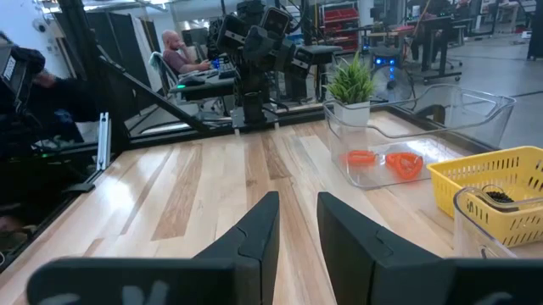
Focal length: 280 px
**Question:** For this image, determine the depth of pixel (139, 16). (Unit: cm) No need to be exact.
**Answer:** 326

**Question:** Who's closer to the camera, pixel (473, 63) or pixel (75, 142)?
**Answer:** pixel (75, 142)

**Question:** Along the optical axis, what's the offset from pixel (327, 246) to pixel (389, 32)? (Unit: cm) No need to be exact.
**Answer:** 351

**Question:** Who's farther from the camera here, pixel (326, 197) or pixel (39, 240)?
**Answer:** pixel (39, 240)

**Question:** Can you estimate how far pixel (389, 32) is from pixel (139, 16)? (Unit: cm) No need to be exact.
**Answer:** 314

**Question:** how far away is pixel (75, 142) from pixel (326, 197)
(Unit: cm) No need to be exact.
**Answer:** 89

**Question:** How distant is pixel (327, 246) from pixel (473, 63)? (Unit: cm) No need to be exact.
**Answer:** 515

